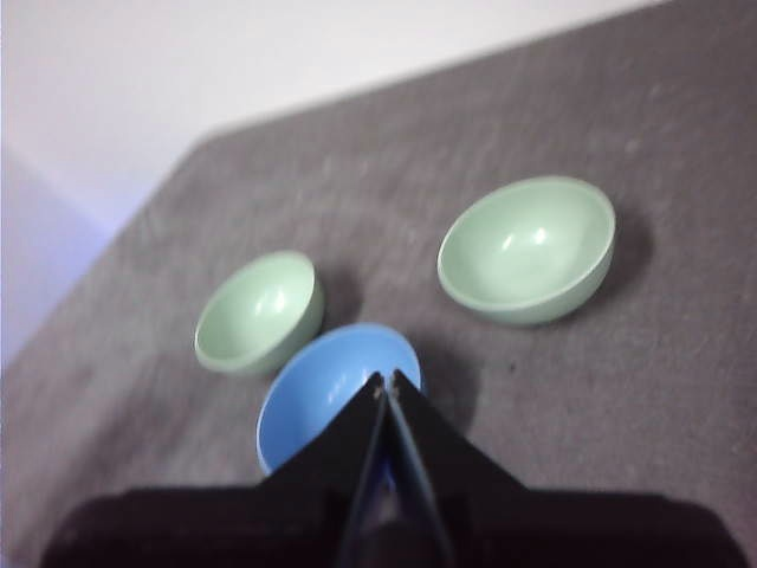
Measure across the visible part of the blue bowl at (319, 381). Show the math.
Real size ≈ 13.2 cm
Opposite edges: (257, 425), (409, 342)
Size in the image = √((409 − 257)² + (425 − 342)²) = 173 px
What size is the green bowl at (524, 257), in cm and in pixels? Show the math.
Real size ≈ 13.6 cm
Opposite edges: (439, 250), (612, 250)
Size in the image = 612 − 439 = 173 px
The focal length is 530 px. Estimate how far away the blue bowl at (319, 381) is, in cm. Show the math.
Depth = focal length × real size ÷ size in the image = 530 × 13.2 ÷ 173 = 40.4 cm
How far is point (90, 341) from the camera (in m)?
0.74
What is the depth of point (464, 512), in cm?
6.2
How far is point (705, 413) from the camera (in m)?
0.32
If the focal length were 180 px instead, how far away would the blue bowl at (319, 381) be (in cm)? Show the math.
Depth = focal length × real size ÷ size in the image = 180 × 13.2 ÷ 173 = 13.7 cm
